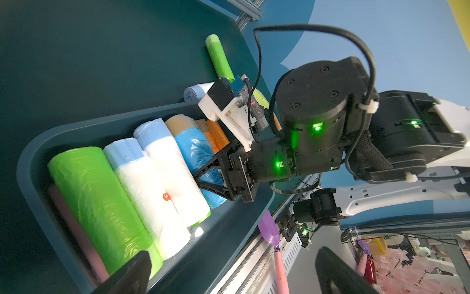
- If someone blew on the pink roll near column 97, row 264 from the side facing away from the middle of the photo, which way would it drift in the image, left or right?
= right
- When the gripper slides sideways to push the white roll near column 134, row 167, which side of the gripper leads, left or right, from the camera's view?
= left
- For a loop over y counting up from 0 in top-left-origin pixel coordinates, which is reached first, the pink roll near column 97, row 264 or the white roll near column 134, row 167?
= the white roll
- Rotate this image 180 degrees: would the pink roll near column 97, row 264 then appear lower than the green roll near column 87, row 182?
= no
